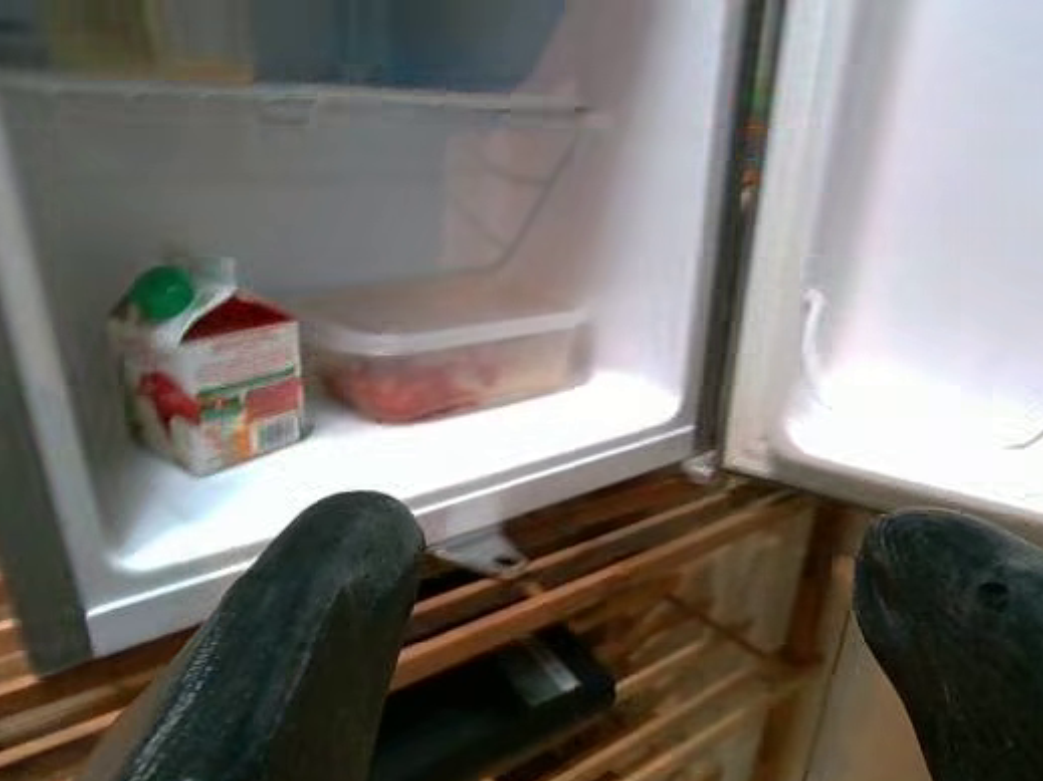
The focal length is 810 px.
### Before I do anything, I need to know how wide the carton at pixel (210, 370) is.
9.5 cm

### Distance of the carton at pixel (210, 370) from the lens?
41.4 cm

